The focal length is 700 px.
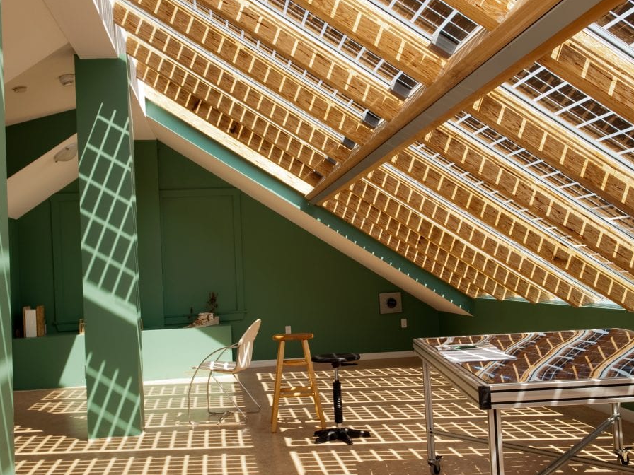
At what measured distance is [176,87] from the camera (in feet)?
24.3

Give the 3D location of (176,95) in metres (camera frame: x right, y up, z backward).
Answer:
(-1.48, 1.50, -7.43)

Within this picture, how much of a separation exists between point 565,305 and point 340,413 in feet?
7.85

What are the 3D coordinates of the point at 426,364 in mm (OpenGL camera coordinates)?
(688, -799, -4418)

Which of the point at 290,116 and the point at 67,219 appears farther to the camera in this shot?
the point at 67,219

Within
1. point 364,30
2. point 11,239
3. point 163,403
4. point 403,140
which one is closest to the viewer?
point 364,30

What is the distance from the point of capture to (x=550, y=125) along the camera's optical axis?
3.81 m

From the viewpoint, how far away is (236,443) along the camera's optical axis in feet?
17.4

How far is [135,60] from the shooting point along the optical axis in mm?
7287

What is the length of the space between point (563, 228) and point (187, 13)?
3.02m

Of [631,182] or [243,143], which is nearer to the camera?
[631,182]

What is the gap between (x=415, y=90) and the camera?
4123 millimetres

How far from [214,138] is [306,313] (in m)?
3.00

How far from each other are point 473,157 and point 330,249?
17.9 ft

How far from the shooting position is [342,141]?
5873mm

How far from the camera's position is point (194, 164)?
32.5 ft

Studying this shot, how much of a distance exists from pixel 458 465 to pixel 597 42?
8.79 ft

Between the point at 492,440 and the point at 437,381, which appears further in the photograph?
the point at 437,381

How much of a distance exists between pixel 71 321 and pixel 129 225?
4.33 metres

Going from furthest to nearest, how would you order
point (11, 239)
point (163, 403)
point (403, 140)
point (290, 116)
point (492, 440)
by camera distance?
point (11, 239) > point (163, 403) > point (290, 116) > point (403, 140) > point (492, 440)

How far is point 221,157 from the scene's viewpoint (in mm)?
8318

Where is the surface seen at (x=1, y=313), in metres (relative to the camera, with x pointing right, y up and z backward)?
(-1.04, -0.25, -2.32)

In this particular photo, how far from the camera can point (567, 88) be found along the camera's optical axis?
349 centimetres
